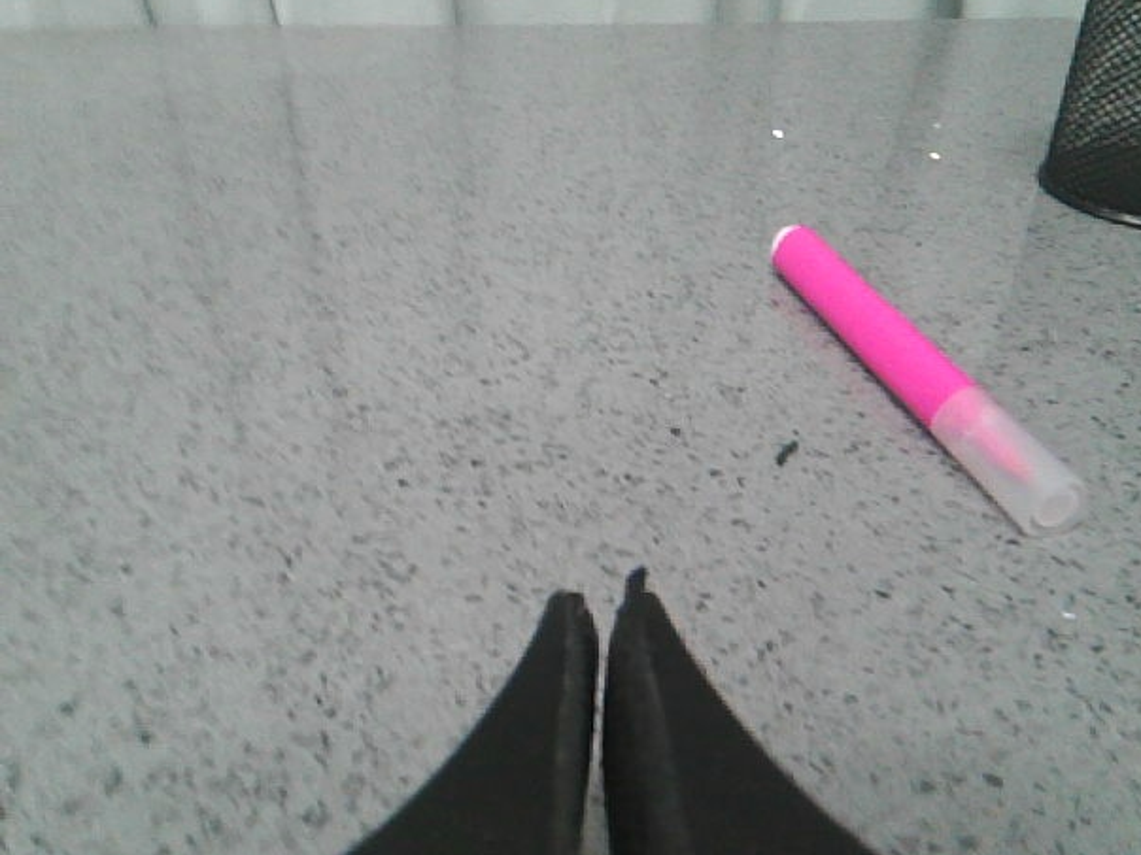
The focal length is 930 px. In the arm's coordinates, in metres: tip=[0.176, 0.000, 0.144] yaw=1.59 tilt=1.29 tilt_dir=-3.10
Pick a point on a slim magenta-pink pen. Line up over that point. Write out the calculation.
Slim magenta-pink pen: at (1034, 487)
Spot straight below the gripper: (618, 844)
Offset right in the picture ≈ 0.087 m
Offset up in the picture ≈ 0.070 m
Picture right, in the arm's axes = (cos(yaw), sin(yaw)) = (cos(1.59), sin(1.59)) = (-0.019, 1.000)
Picture up, in the arm's axes = (-sin(yaw), cos(yaw)) = (-1.000, -0.019)
Move = offset right × picture right + offset up × picture up = 0.087 × (-0.019, 1.000) + 0.070 × (-1.000, -0.019) = (-0.072, 0.086) m
Target = tip + move = (0.176, 0.000) + (-0.072, 0.086) = (0.104, 0.086) m
Length of the move = √((-0.072)² + 0.086²) = 0.112 m
Lined up before the move (within 0.02 m)? 0.112 ≥ 0.02, so no
